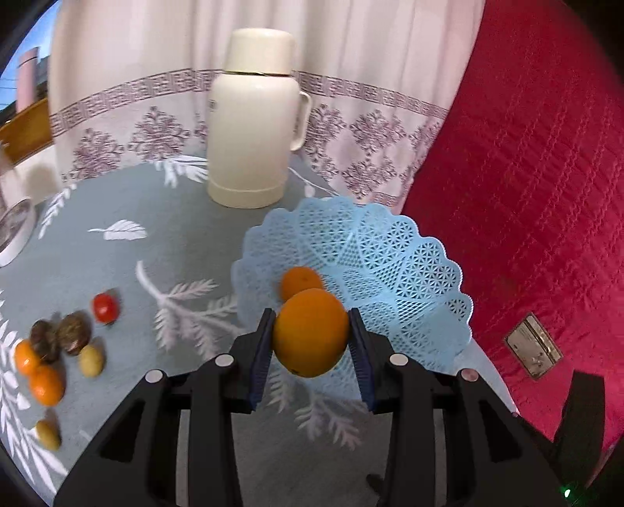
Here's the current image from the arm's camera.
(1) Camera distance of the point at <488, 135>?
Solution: ~64.1 cm
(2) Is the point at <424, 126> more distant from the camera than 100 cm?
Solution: nope
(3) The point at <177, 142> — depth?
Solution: ~41.0 cm
